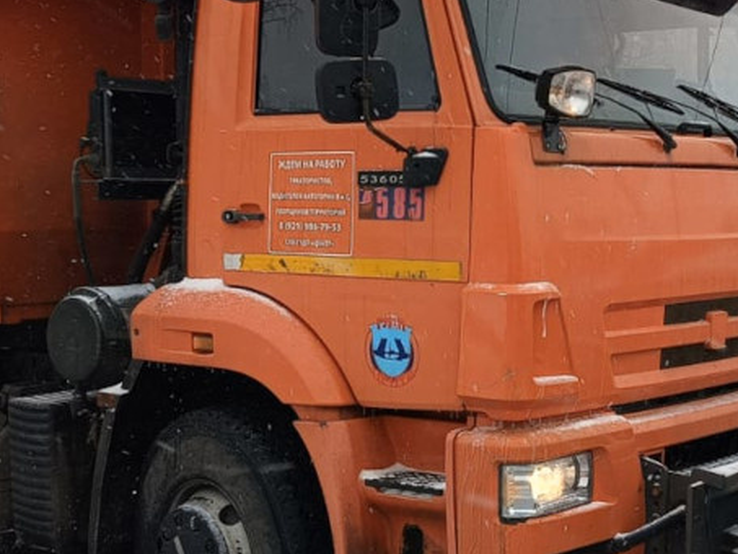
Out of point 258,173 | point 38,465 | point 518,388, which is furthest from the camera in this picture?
point 38,465

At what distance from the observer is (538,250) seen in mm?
3798

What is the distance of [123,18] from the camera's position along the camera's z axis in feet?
18.8

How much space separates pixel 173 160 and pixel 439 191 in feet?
5.67

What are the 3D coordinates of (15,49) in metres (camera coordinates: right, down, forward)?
(-1.41, -0.91, 5.55)

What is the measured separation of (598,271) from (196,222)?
1477mm

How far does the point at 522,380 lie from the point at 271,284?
1021 millimetres

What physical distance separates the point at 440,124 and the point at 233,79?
92cm

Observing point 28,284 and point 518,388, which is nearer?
point 518,388

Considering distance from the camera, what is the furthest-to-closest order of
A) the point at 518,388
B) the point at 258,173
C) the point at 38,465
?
the point at 38,465
the point at 258,173
the point at 518,388

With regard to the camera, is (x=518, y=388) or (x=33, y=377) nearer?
(x=518, y=388)

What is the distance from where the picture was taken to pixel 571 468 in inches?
152

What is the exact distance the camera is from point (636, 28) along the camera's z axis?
443 centimetres

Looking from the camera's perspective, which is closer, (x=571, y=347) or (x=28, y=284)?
(x=571, y=347)

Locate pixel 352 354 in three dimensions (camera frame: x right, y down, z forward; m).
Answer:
(-0.05, 0.24, 4.12)

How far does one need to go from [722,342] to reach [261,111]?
171 centimetres

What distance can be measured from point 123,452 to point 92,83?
165 centimetres

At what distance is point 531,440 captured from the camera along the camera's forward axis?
3746mm

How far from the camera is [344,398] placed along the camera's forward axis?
4.10 metres

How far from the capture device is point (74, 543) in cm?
525

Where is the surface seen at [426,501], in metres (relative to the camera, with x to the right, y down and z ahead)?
(0.17, 0.65, 3.88)

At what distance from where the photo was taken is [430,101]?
157 inches

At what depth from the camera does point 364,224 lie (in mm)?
4112
